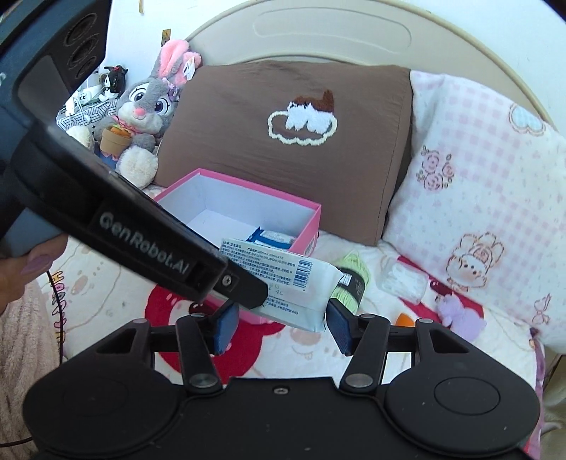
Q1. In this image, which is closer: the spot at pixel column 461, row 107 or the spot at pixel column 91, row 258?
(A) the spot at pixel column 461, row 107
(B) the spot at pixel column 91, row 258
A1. A

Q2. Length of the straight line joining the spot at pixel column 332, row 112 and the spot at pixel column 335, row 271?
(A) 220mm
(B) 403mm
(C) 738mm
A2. B

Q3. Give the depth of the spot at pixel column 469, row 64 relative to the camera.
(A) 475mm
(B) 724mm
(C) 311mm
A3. C

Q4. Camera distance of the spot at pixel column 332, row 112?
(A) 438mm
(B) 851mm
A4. A

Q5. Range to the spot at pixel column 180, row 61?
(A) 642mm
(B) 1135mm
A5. A

